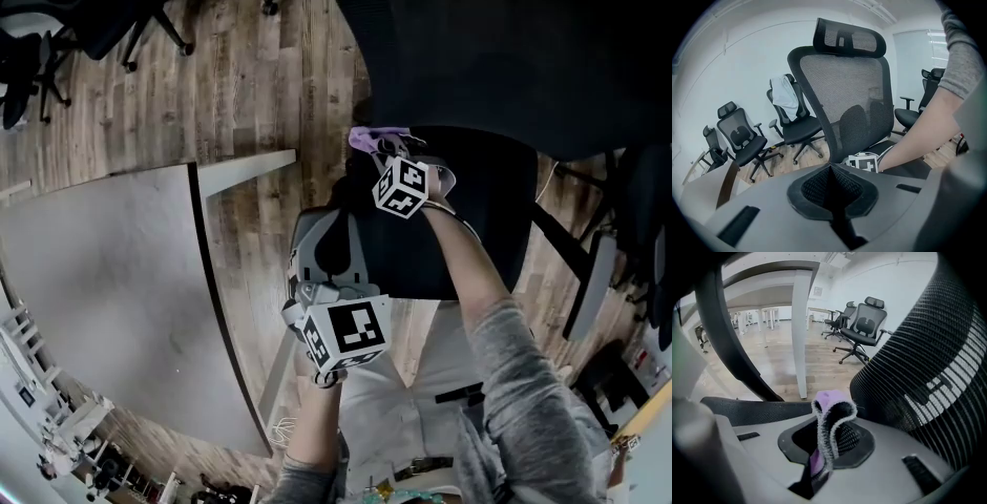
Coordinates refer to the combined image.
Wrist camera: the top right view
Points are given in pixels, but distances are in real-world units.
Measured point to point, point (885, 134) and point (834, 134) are 34 centimeters apart.
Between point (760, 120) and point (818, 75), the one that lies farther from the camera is point (760, 120).
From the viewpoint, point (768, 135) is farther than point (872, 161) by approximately 95 centimeters.
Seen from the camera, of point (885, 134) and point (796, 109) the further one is point (796, 109).
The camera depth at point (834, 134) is 28 centimeters.
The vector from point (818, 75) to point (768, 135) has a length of 144 centimeters.
